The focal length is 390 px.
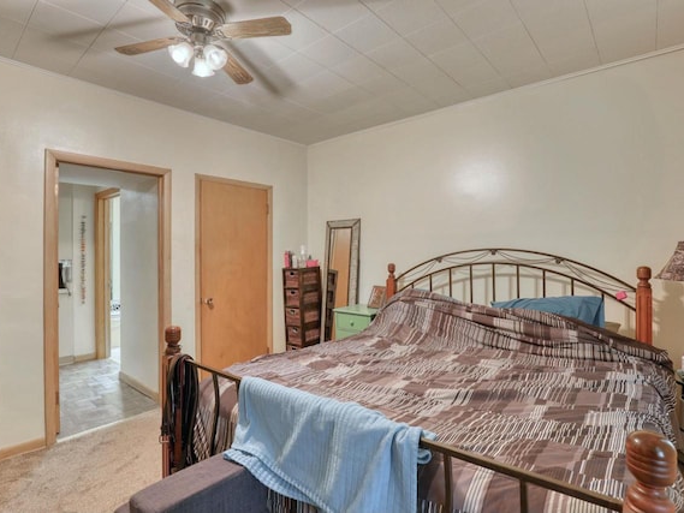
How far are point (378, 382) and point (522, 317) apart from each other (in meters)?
1.11

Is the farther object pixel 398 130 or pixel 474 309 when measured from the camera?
pixel 398 130

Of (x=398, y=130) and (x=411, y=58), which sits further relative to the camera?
(x=398, y=130)

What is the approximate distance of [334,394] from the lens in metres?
1.65

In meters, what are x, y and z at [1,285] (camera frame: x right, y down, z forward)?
(-2.21, 0.19, 2.56)

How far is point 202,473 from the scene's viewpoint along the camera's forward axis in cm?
129

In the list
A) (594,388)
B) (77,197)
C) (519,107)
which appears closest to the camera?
(594,388)

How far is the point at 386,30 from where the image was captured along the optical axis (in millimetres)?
2247

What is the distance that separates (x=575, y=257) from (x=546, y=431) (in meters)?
1.85

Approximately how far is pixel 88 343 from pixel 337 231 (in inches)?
144

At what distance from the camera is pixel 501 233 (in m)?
3.10

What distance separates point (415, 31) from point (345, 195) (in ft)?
6.78

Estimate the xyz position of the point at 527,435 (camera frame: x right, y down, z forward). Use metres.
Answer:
(0.61, 0.59, 1.28)

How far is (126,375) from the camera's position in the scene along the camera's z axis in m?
4.12

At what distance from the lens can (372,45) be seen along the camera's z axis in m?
2.39

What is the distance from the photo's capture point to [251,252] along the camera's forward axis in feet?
13.2

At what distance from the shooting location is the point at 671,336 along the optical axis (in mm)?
2414

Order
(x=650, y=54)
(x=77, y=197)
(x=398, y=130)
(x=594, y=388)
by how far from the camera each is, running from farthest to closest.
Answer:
(x=77, y=197) → (x=398, y=130) → (x=650, y=54) → (x=594, y=388)

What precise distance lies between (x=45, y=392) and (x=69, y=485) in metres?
0.78

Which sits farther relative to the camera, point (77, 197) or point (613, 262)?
point (77, 197)

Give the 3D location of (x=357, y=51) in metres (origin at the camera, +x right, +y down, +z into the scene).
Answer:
(0.10, -1.30, 2.46)

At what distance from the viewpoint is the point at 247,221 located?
156 inches

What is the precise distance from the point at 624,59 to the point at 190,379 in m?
3.26
